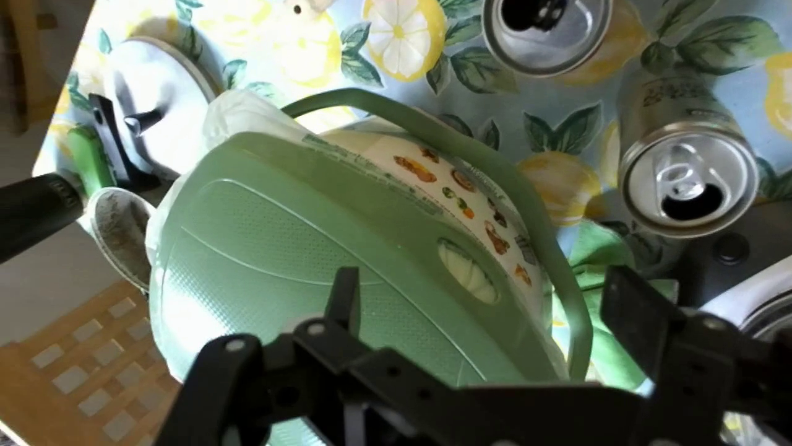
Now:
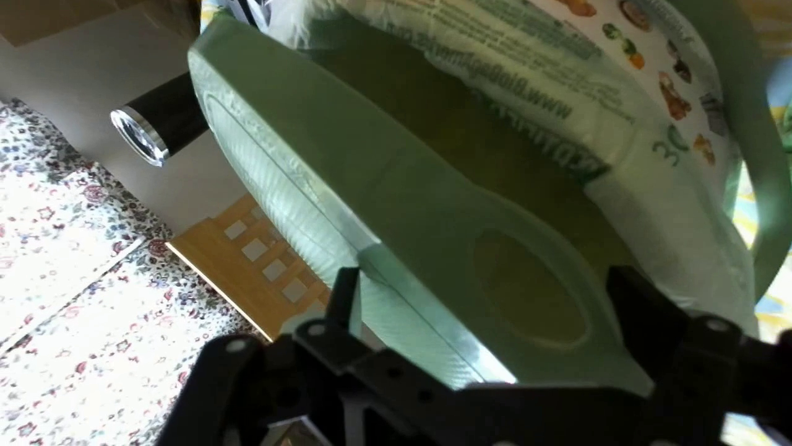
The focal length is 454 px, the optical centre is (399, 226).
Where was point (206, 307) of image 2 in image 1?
out of view
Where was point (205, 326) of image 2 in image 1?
out of view
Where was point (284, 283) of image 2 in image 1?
[107, 418]
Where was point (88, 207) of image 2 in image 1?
out of view
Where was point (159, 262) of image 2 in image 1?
out of view
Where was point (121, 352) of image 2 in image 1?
out of view
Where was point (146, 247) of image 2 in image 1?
out of view
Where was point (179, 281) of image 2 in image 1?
out of view
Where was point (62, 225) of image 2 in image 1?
out of view
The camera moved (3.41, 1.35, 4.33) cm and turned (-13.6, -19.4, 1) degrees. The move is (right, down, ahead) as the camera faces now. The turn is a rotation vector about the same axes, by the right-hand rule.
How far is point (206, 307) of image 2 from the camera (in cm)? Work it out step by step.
Same point in image 1: out of view, so can't triangulate
Estimated depth ≈ 145.4 cm
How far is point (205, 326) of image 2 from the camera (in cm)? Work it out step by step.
Same point in image 1: out of view, so can't triangulate
Estimated depth ≈ 143.3 cm
